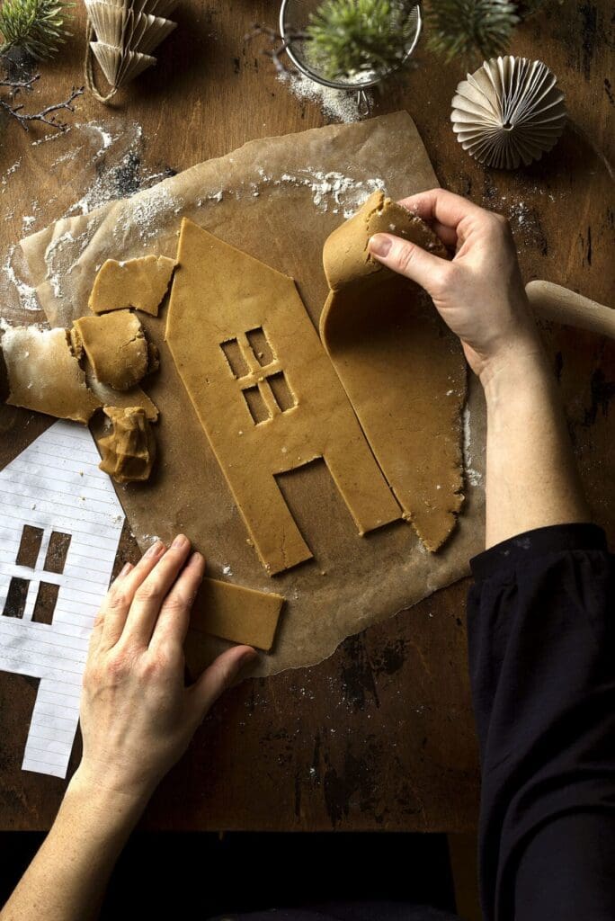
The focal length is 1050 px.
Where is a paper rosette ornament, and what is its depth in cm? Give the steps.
Pixel: (508, 111)
Opposite edges: (461, 145), (555, 79)
Size in the image = √((555 - 461)² + (145 - 79)²) = 115 px
Physical size ≈ 8.9 cm
Depth = focal length × physical size / size in the image = 1050 × 8.9 / 115 = 81.3 cm
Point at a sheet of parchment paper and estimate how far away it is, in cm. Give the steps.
Pixel: (187, 476)
Opposite edges: (219, 158), (330, 651)
Size in the image = √((330 - 219)² + (651 - 158)²) = 505 px
Physical size ≈ 40.3 cm
Depth = focal length × physical size / size in the image = 1050 × 40.3 / 505 = 83.8 cm
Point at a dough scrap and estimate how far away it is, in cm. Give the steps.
Pixel: (397, 366)
Opposite edges: (359, 211), (442, 542)
Size in the image = √((442 - 359)² + (542 - 211)²) = 341 px
Physical size ≈ 27.1 cm
Depth = focal length × physical size / size in the image = 1050 × 27.1 / 341 = 83.4 cm
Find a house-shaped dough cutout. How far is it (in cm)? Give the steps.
Pixel: (266, 392)
Opposite edges: (186, 221), (360, 533)
Size in the image = √((360 - 186)² + (533 - 221)²) = 357 px
Physical size ≈ 28.5 cm
Depth = focal length × physical size / size in the image = 1050 × 28.5 / 357 = 83.8 cm
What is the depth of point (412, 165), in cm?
84.4
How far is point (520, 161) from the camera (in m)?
0.842
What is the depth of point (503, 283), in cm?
76.4
